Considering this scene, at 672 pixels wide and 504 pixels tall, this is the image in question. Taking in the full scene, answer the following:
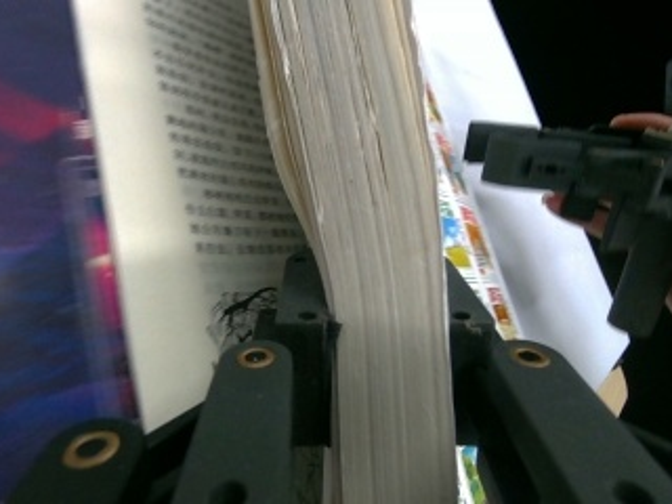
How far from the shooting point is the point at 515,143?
22.0 cm

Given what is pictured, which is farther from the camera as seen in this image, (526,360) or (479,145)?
(479,145)

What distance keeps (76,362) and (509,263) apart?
11.31 inches

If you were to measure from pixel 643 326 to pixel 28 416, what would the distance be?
0.286 metres

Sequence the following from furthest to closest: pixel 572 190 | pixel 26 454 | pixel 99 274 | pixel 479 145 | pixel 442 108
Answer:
pixel 442 108, pixel 479 145, pixel 572 190, pixel 99 274, pixel 26 454

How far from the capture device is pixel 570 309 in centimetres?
38.7

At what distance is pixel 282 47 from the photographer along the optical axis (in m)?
0.085

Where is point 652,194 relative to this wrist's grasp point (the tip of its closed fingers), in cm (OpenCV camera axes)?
(14.0, -3.5, 10.0)

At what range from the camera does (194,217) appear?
95 mm

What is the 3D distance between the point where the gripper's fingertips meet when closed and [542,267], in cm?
29.9

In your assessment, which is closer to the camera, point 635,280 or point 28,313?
point 28,313

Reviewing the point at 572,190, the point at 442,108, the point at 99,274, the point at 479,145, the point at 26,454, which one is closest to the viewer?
the point at 26,454

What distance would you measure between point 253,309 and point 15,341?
4.3 centimetres

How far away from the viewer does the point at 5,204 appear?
8.1 centimetres

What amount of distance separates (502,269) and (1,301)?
0.282 metres

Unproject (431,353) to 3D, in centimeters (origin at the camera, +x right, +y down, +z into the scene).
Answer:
(1.6, 1.7, 7.7)

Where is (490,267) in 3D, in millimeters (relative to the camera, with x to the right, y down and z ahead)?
(94, 10, 278)

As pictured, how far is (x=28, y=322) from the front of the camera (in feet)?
0.255

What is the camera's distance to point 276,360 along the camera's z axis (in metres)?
0.070

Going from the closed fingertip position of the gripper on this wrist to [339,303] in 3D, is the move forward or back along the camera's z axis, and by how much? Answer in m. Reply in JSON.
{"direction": "back", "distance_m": 0.033}

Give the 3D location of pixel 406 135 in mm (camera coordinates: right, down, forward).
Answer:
(13, -21, 82)

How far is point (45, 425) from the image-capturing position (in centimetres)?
7.4

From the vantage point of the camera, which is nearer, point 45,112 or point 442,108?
point 45,112

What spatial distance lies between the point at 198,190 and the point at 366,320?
0.154 feet

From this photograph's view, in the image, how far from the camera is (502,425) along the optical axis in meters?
0.069

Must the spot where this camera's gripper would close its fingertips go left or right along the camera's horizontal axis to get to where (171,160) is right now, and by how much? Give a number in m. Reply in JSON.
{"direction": "left", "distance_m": 0.042}
